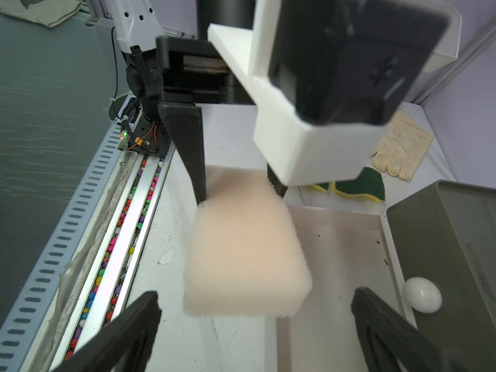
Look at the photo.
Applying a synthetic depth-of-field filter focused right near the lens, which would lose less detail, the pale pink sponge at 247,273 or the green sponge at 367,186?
the pale pink sponge
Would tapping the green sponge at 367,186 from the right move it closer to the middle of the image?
yes
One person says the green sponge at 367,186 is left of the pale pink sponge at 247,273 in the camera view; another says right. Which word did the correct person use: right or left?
right
